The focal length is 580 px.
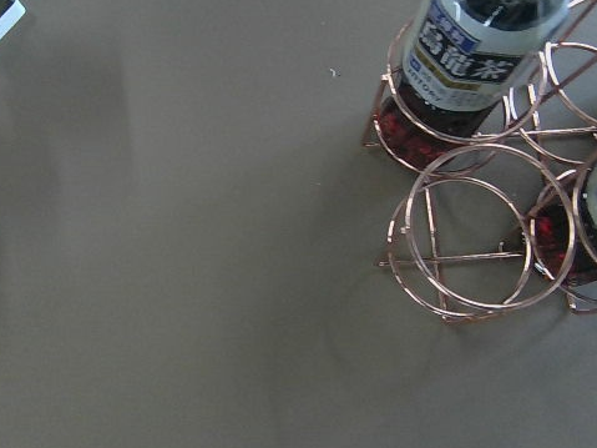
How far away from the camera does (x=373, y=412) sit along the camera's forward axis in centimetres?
37.3

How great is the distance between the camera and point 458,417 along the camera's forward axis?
371mm

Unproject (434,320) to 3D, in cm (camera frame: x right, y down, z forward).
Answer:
(9.0, 6.3, 38.5)

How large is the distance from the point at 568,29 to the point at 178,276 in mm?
338

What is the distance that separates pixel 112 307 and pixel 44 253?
62 mm

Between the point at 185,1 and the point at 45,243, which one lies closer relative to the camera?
the point at 45,243

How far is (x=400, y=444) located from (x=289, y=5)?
32.1 cm

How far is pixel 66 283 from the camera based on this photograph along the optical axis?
1.290ft

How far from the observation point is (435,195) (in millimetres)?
403

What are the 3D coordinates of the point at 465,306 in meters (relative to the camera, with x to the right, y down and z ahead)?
(0.111, 0.054, 0.386)

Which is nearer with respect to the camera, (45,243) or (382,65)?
(45,243)

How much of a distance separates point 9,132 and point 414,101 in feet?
0.947

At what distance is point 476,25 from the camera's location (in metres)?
0.261

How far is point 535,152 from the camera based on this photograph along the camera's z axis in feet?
1.340

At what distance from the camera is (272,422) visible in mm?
372

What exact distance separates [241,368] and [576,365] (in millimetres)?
217

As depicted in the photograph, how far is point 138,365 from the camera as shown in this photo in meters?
0.381

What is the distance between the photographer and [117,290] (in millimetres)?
392

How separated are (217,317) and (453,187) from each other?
18.4 cm

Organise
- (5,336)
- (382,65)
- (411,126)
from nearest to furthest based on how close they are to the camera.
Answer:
(411,126) → (5,336) → (382,65)

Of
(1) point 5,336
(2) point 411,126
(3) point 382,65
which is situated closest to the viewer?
(2) point 411,126

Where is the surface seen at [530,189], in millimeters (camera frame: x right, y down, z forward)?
(162, -24, 403)

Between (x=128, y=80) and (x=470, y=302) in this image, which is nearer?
(x=470, y=302)
